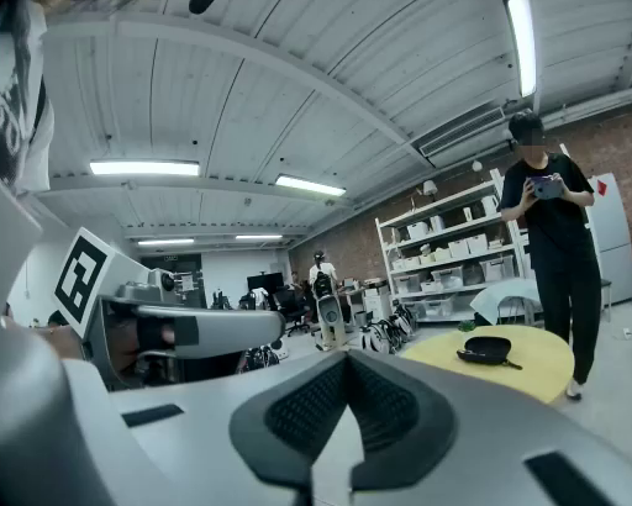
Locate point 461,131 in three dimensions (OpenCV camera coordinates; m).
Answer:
(1.872, -1.682, 1.781)

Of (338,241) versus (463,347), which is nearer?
(463,347)

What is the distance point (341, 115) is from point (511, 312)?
3.176 meters

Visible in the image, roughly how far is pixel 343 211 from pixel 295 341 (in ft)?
10.574

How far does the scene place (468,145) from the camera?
1922 mm

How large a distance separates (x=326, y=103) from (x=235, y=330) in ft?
7.404

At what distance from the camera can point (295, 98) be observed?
1.573 meters

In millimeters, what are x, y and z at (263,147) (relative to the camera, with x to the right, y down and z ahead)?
(-706, -1354, 2241)

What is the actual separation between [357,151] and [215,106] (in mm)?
1929

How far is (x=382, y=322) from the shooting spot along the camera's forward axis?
225.1 cm

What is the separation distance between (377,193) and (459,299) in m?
2.674

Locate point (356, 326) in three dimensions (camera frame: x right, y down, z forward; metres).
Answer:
(0.807, 1.536, 3.636)

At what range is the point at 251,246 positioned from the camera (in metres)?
5.880

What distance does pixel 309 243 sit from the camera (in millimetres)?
6027

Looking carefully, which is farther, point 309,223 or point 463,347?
point 309,223

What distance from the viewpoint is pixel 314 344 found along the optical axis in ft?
10.219

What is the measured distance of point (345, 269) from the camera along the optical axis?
15.531 feet

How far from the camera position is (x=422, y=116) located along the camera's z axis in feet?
6.086

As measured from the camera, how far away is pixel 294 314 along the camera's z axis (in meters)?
4.416

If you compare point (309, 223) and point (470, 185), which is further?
point (309, 223)

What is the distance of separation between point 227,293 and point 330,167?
15.666 feet

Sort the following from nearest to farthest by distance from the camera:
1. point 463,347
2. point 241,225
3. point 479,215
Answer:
point 463,347, point 479,215, point 241,225

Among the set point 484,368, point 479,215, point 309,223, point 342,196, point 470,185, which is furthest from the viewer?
point 309,223
